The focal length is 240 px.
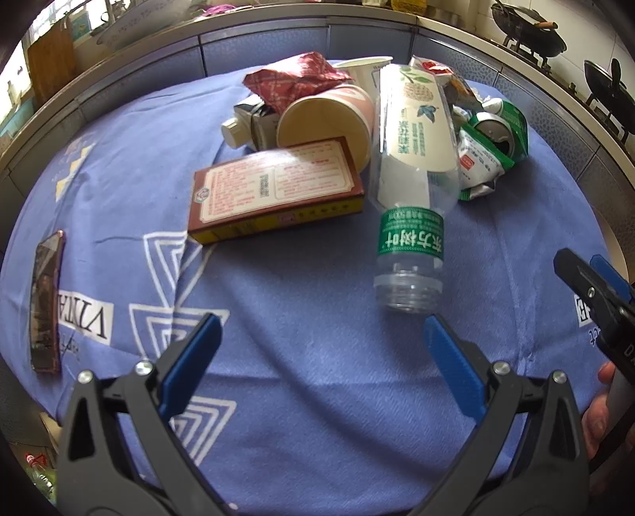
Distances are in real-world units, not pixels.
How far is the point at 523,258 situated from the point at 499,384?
0.170 m

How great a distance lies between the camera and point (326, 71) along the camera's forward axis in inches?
6.81

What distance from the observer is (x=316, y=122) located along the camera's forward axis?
155 millimetres

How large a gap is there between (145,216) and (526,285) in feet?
1.121

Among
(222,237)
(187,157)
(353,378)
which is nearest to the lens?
(353,378)

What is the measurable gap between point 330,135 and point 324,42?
27.36 inches

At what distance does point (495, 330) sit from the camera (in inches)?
5.44

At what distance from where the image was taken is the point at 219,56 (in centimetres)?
46.2

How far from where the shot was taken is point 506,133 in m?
0.174

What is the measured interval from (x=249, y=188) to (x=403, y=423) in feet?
0.585

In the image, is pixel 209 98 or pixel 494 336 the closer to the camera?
pixel 494 336

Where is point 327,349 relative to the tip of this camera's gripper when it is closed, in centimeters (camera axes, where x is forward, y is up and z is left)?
(0.5, -2.3, -0.4)

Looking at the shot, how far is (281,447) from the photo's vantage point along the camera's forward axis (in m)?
0.110

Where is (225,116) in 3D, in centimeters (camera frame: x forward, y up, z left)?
(25.0, 16.5, 11.7)

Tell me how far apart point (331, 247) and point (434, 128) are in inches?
4.24

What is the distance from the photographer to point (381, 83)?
161 millimetres

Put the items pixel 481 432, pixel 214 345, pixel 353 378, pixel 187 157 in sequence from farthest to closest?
pixel 187 157 > pixel 353 378 > pixel 214 345 > pixel 481 432

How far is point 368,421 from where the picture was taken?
114 millimetres

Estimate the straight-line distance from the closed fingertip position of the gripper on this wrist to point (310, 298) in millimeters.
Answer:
21

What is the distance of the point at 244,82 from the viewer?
0.160 m

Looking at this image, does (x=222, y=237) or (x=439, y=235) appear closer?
(x=439, y=235)

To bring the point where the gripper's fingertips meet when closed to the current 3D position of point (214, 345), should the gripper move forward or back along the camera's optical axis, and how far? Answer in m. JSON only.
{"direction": "back", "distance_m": 0.030}

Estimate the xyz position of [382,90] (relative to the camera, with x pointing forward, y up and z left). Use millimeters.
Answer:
(158, 126, -48)

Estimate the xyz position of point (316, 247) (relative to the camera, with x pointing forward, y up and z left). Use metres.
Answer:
(0.167, 0.002, 0.004)

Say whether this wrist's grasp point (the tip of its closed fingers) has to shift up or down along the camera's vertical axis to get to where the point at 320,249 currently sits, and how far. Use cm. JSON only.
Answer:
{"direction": "up", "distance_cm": 3.6}

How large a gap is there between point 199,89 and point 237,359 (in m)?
0.415
